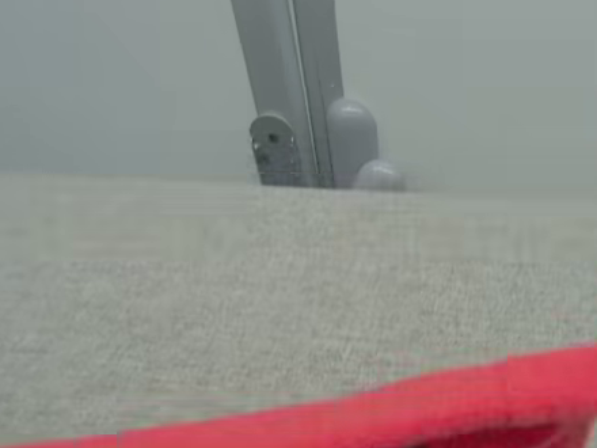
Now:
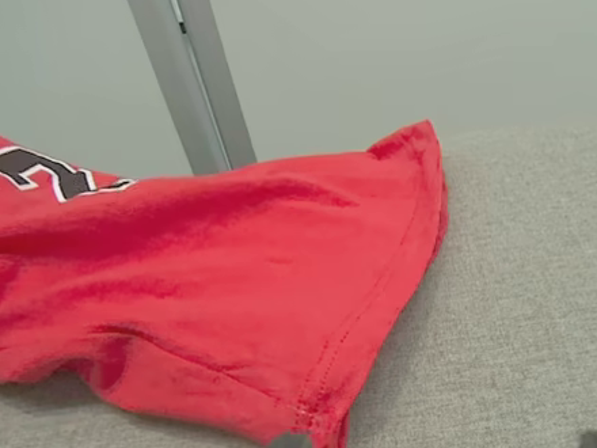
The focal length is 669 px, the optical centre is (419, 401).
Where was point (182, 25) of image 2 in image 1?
out of view
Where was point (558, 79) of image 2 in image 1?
out of view
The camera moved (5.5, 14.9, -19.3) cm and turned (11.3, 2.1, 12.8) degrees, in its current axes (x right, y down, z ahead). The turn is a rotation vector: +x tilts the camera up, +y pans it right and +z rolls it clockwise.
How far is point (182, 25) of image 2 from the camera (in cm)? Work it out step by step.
Match in image 1: out of view, so can't triangulate
Depth by eye ≈ 64.2 cm
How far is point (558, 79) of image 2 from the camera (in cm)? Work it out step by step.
Match in image 1: out of view, so can't triangulate
Depth by eye ≈ 70.6 cm
